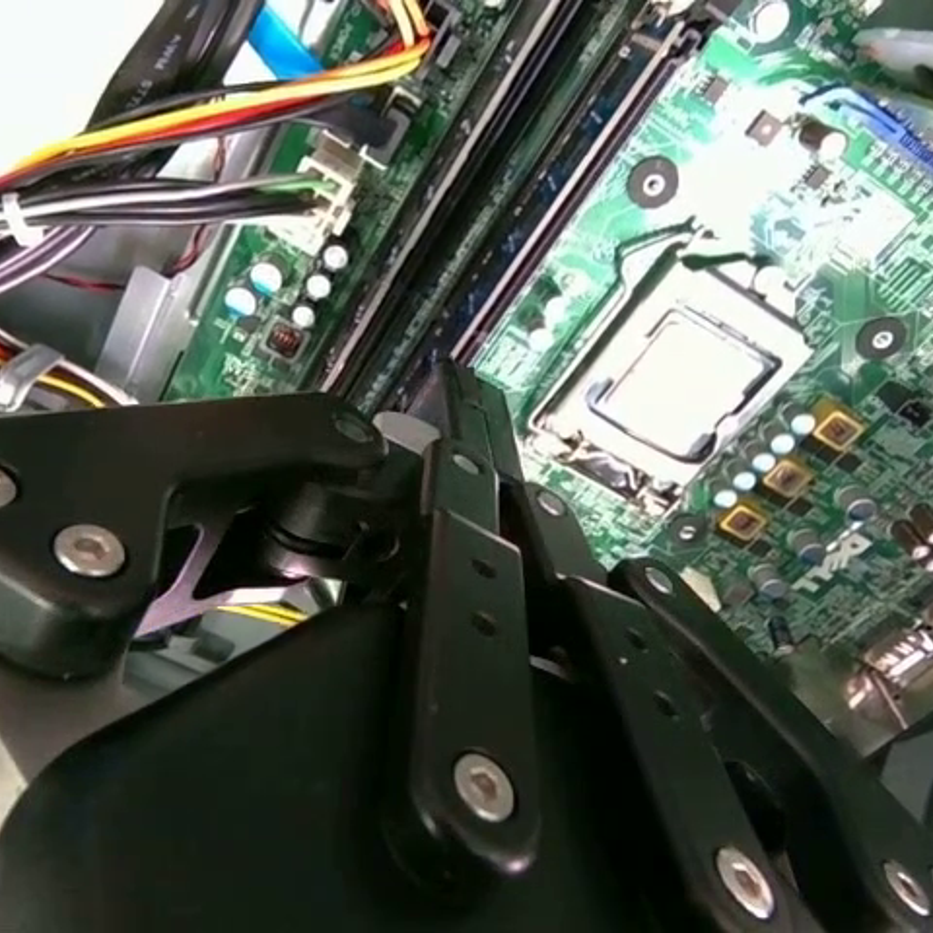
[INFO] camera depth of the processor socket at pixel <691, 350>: 198 millimeters
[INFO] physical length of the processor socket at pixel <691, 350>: 71 millimeters
